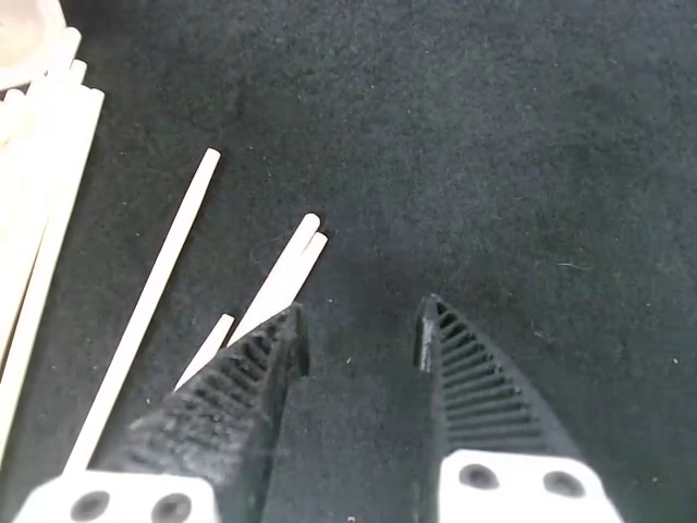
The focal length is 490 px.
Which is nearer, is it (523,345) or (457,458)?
(457,458)

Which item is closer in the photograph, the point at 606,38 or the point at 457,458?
the point at 457,458

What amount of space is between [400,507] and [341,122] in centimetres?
12.7

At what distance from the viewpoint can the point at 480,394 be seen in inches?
3.87

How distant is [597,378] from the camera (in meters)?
0.157

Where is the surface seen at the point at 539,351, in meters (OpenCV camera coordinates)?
(0.063, 0.031, 0.159)

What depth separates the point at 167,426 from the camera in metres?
0.087

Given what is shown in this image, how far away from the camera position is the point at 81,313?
16.5 cm

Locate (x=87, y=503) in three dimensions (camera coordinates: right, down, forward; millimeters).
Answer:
(-37, 36, 71)

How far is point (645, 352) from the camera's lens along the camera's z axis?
0.157m

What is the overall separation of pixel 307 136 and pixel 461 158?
54mm

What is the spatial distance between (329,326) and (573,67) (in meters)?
0.125

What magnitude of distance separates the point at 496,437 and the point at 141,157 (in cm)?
14.7

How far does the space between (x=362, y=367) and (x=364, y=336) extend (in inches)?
0.40

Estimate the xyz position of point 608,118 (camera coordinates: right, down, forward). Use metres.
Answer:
(0.092, -0.047, 0.172)

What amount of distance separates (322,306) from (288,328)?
0.043m

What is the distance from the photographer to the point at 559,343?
0.159 meters

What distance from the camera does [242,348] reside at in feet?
0.366

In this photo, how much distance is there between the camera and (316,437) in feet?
0.513

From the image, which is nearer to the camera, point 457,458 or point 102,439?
point 457,458

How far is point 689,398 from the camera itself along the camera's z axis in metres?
0.154
